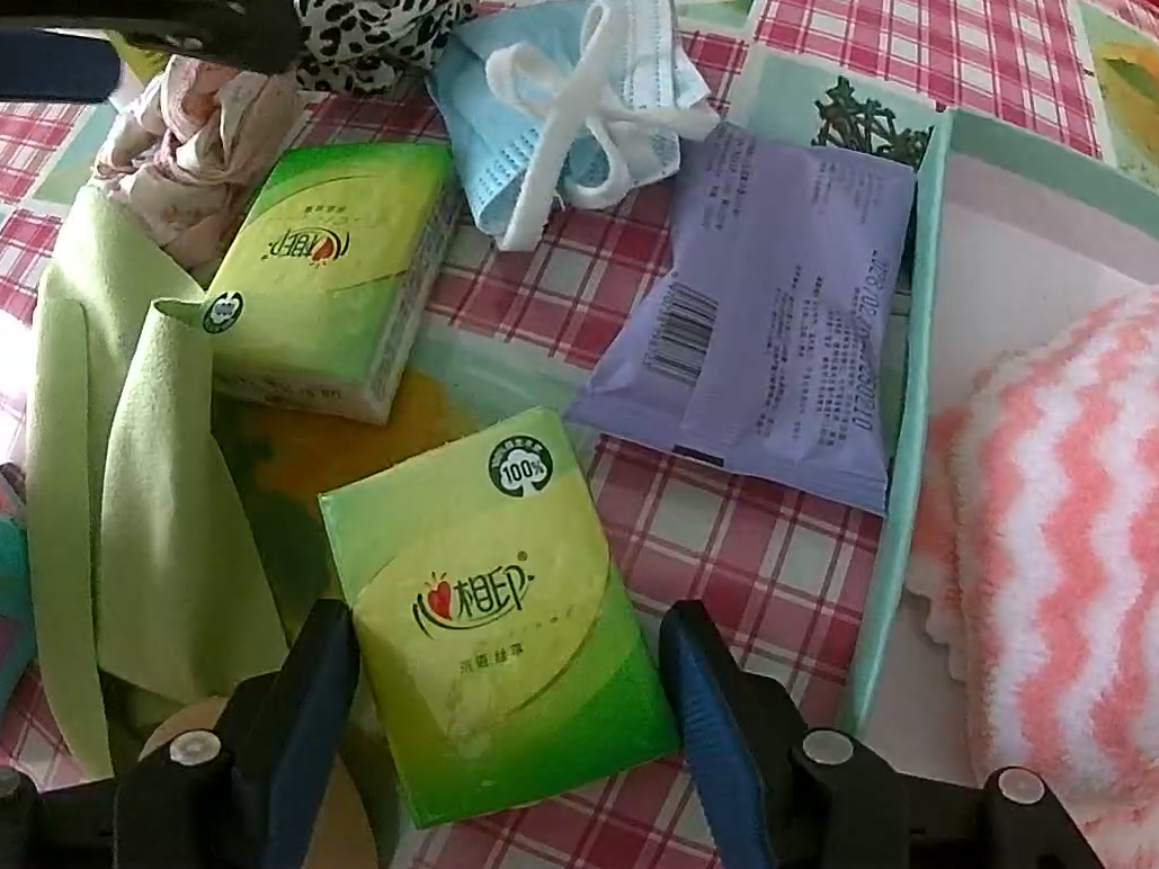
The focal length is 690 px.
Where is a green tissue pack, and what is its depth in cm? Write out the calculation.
Position in the image: (508, 669)
Edge pixels: (363, 661), (619, 576)
Apparent span = √((619 − 363)² + (661 − 576)²) = 270 px
True span ≈ 4.5 cm
Depth = focal length × true span / apparent span = 690 × 4.5 / 270 = 11.5 cm
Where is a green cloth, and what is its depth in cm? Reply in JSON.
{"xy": [145, 567], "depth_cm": 12.5}
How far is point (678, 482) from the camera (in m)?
0.134
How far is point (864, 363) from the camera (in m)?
0.123
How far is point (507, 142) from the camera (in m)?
0.147
